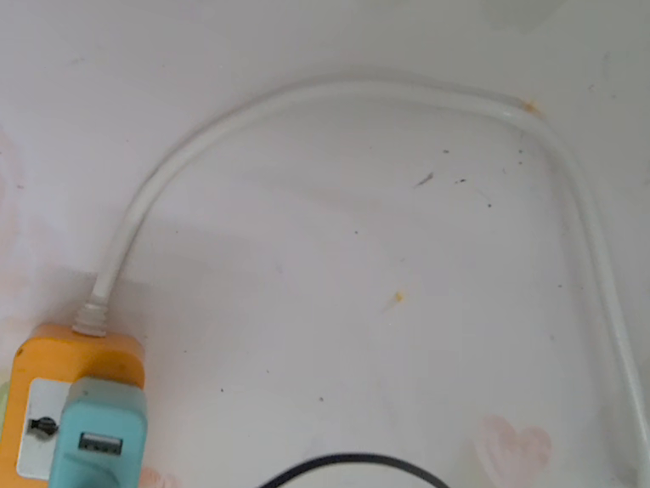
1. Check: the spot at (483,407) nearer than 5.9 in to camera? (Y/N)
N.
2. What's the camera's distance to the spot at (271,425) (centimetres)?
I'd estimate 25.4 cm.
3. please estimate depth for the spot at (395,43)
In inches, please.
About 10.8 in.
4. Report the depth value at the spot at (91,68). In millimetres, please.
The spot at (91,68) sits about 227 mm away.
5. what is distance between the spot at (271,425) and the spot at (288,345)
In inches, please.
Approximately 1.3 in.
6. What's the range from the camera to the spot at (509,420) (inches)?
I'd say 11.5 in.
